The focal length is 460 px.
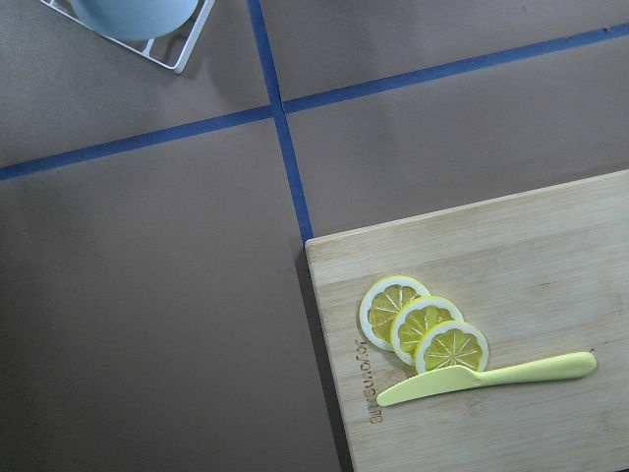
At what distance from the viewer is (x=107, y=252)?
1.205ft

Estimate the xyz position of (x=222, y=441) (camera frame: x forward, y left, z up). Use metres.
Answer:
(0.380, 0.077, -0.168)

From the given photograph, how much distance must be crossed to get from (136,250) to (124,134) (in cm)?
9.2

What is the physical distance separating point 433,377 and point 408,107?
0.707ft

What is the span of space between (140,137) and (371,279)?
21.4 centimetres

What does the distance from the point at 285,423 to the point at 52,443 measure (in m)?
0.194

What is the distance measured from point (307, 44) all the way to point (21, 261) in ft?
0.938

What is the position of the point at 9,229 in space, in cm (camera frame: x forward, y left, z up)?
(36.4, 24.4, 0.7)

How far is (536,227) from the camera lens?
36.1 cm

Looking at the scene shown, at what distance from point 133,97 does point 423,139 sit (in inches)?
9.09

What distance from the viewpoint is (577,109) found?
36.4cm

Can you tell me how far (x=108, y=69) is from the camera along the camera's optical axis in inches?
14.03

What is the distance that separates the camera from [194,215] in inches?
14.42

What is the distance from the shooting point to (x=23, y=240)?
0.365 metres

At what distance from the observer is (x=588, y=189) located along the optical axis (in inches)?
14.01

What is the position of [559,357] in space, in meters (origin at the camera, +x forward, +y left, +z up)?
(0.368, -0.197, -0.096)

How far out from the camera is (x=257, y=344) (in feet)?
1.230

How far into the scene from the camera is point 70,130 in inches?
14.15
